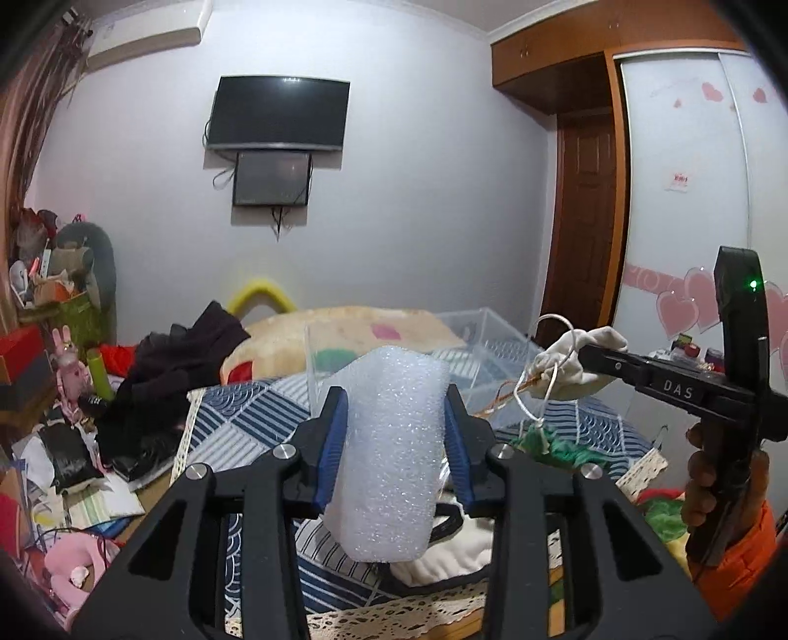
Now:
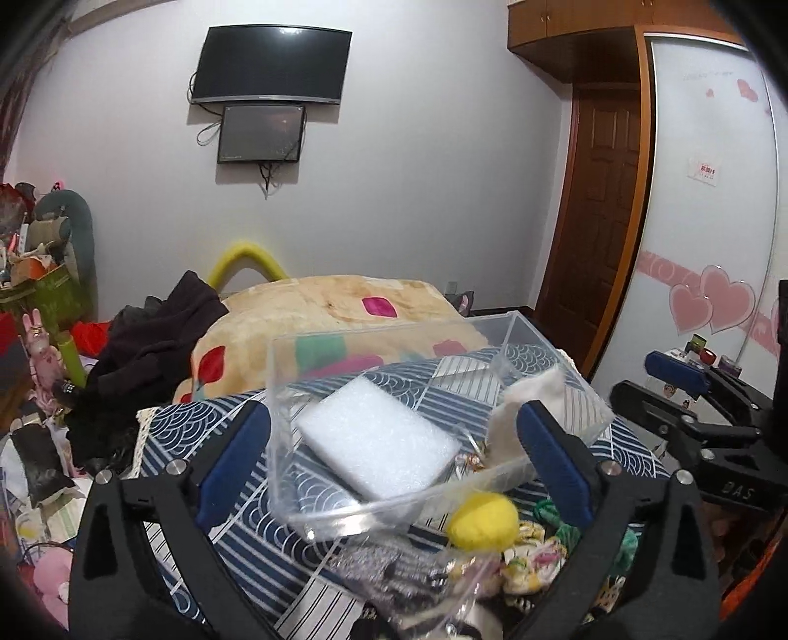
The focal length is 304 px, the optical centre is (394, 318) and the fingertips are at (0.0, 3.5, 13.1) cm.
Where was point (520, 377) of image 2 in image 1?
[497, 361]
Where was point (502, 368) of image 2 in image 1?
[481, 355]
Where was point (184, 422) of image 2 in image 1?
[233, 393]
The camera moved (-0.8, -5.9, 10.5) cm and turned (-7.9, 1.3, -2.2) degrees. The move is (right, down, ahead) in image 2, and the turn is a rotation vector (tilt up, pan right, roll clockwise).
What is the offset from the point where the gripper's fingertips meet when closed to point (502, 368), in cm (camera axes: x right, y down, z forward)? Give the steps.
Match in image 1: (481, 355)
Lens distortion: small
Corrected for the turn = (481, 355) rotated by (7.9, -1.3, 2.2) degrees = (472, 316)
Shift in y = 316 - 368 = -52 px
Pixels from centre = 316 - 318 = -2 px
Depth = (focal length * move down - pixels from centre * move ahead) / shift = (304 * (-5.9) - (-2) * 10.5) / (-52) = (-1793.6 - (-21)) / (-52) = -1772.6 / (-52) = 34.1 cm
Right of the camera ≈ 12.7 cm
Down from the camera ≈ 5.9 cm
From the fingertips = (right, down, depth) - fingertips = (12.7, 5.9, 34.1) - (0.0, 3.5, 13.1) = (12.7, 2.4, 21.0) cm
Would closing now pinch that exact spot? no
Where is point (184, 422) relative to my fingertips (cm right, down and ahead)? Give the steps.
Match in image 1: (233, 393)
Lens distortion: too large to triangulate
Depth by eye ≈ 22.2 cm
Right of the camera ≈ -19.7 cm
Down from the camera ≈ 9.8 cm
From the fingertips = (right, down, depth) - fingertips = (-19.7, 9.8, 22.2) - (0.0, 3.5, 13.1) = (-19.7, 6.3, 9.1) cm
Would closing now pinch that exact spot? no
